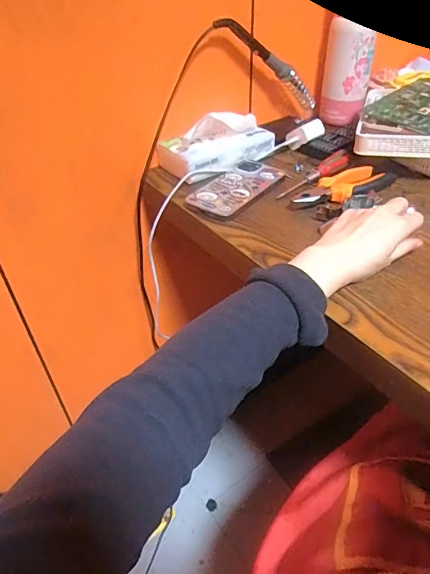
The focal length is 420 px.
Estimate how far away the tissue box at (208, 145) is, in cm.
57.3
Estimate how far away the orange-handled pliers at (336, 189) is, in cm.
52.7
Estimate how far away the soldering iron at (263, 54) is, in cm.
60.8
